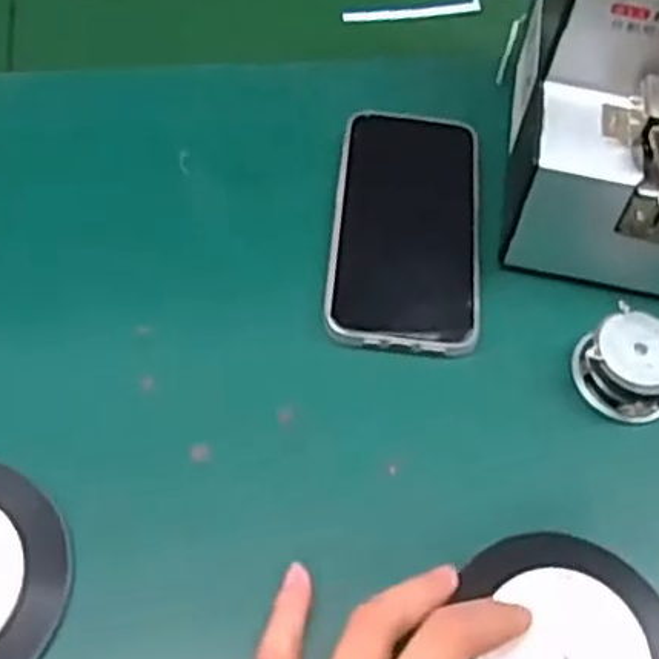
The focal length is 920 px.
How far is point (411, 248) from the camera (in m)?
0.469
